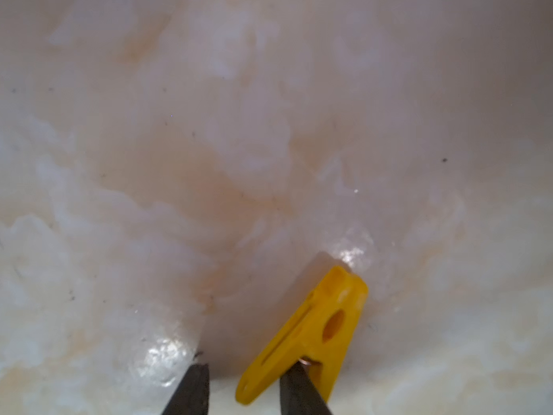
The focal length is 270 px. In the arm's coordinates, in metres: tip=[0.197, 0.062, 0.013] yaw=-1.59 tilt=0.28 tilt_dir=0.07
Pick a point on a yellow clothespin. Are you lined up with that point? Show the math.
Yellow clothespin: pixel (314, 338)
Where the gripper would land: (252, 388)
Error right in the picture ≈ 0.021 m
Error up in the picture ≈ 0.019 m
Picture right, in the arm's axes = (cos(yaw), sin(yaw)) = (cos(-1.59), sin(-1.59)) = (-0.019, -1.000)
Picture up, in the arm's axes = (-sin(yaw), cos(yaw)) = (1.000, -0.019)
Move = error right * picture right + error up * picture up = 0.021 * (-0.019, -1.000) + 0.019 * (1.000, -0.019) = (0.019, -0.021) m
Target = tip + move = (0.197, 0.062) + (0.019, -0.021) = (0.216, 0.041) m
Distance to move = sqrt(0.019^2 + (-0.021)^2) = 0.028 m
Lined up (within 0.02 m)? 0.028 >= 0.02, so no
